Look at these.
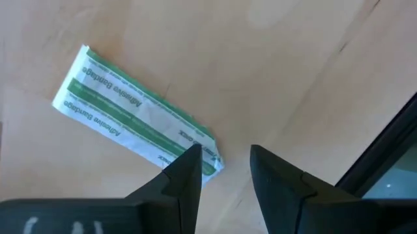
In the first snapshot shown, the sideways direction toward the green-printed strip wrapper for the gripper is left.
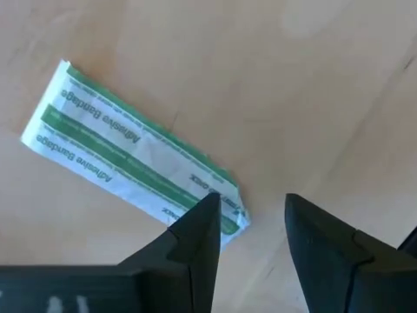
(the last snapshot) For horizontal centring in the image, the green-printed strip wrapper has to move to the right.
